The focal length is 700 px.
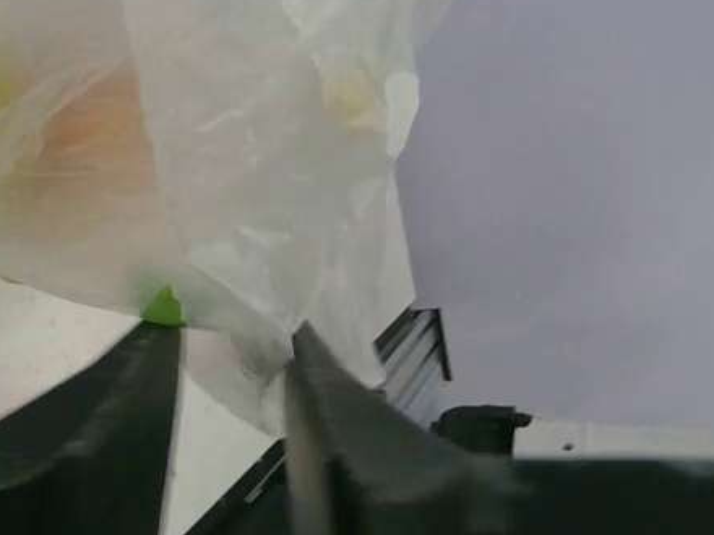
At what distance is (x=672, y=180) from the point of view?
74.1 centimetres

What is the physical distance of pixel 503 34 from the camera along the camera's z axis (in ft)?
2.470

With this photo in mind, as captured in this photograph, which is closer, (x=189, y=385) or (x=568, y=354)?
(x=189, y=385)

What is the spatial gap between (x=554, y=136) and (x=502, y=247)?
5.15 inches

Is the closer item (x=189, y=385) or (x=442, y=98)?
(x=189, y=385)

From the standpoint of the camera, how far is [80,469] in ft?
0.218

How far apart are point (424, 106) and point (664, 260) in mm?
294

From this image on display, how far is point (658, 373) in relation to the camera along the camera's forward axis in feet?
2.610

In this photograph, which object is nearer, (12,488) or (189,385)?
(12,488)

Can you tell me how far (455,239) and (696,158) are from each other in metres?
0.249

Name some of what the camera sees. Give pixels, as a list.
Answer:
- bag (55, 44)

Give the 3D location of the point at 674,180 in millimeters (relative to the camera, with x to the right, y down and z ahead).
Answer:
(309, -86, 740)

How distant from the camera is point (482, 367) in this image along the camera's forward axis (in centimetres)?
85.9

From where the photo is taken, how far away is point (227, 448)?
450mm

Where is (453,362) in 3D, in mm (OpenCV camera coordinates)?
(112, 113, 869)

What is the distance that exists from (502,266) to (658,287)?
15.5 cm

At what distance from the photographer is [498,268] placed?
0.821 metres

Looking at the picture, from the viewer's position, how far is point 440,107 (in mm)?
793
